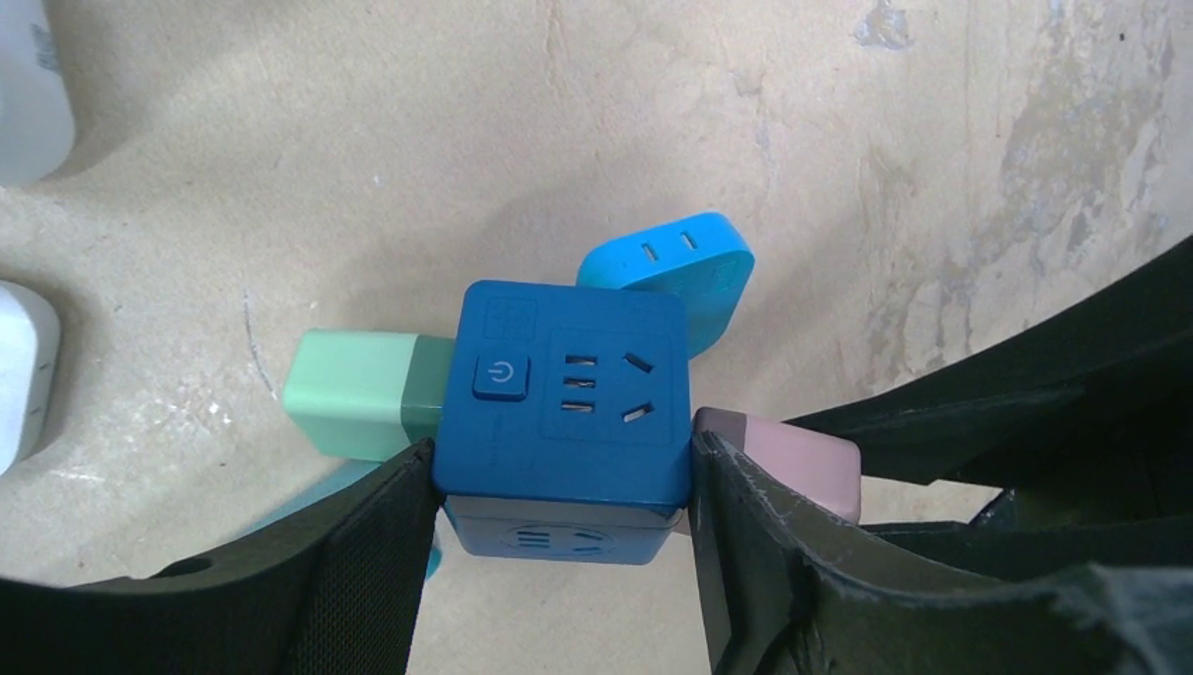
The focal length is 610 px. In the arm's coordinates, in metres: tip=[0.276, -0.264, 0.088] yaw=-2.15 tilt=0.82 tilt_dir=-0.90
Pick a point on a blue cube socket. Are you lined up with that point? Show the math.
Blue cube socket: at (560, 471)
Where the gripper would land, going straight down: (573, 441)
Error right in the picture ≈ -0.007 m
Error up in the picture ≈ -0.004 m
Picture right, in the arm's axes = (cos(yaw), sin(yaw)) = (cos(-2.15), sin(-2.15)) = (-0.547, -0.837)
Picture up, in the arm's axes = (-sin(yaw), cos(yaw)) = (0.837, -0.547)
Move = error right × picture right + error up × picture up = -0.007 × (-0.547, -0.837) + (-0.004) × (0.837, -0.547) = (0.000, 0.008) m
Goal = tip + move = (0.276, -0.264) + (0.000, 0.008) = (0.276, -0.256) m
Distance to move = √(0.000² + 0.008²) = 0.008 m
Lined up (within 0.02 m)? 0.008 < 0.02, so yes
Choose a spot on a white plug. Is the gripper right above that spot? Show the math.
White plug: at (31, 329)
Where the gripper would land, going straight down: (573, 441)
Error right in the picture ≈ -0.129 m
Error up in the picture ≈ 0.026 m
Picture right, in the arm's axes = (cos(yaw), sin(yaw)) = (cos(-2.15), sin(-2.15)) = (-0.547, -0.837)
Picture up, in the arm's axes = (-sin(yaw), cos(yaw)) = (0.837, -0.547)
Move = error right × picture right + error up × picture up = -0.129 × (-0.547, -0.837) + 0.026 × (0.837, -0.547) = (0.092, 0.094) m
Goal = tip + move = (0.276, -0.264) + (0.092, 0.094) = (0.368, -0.170) m
Distance to move = √(0.092² + 0.094²) = 0.132 m
Lined up (within 0.02 m)? 0.132 ≥ 0.02, so no
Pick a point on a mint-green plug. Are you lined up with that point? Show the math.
Mint-green plug: at (366, 383)
Where the gripper would land, going straight down: (573, 441)
Error right in the picture ≈ -0.048 m
Error up in the picture ≈ 0.013 m
Picture right, in the arm's axes = (cos(yaw), sin(yaw)) = (cos(-2.15), sin(-2.15)) = (-0.547, -0.837)
Picture up, in the arm's axes = (-sin(yaw), cos(yaw)) = (0.837, -0.547)
Move = error right × picture right + error up × picture up = -0.048 × (-0.547, -0.837) + 0.013 × (0.837, -0.547) = (0.037, 0.033) m
Goal = tip + move = (0.276, -0.264) + (0.037, 0.033) = (0.313, -0.231) m
Distance to move = √(0.037² + 0.033²) = 0.050 m
Lined up (within 0.02 m)? 0.050 ≥ 0.02, so no
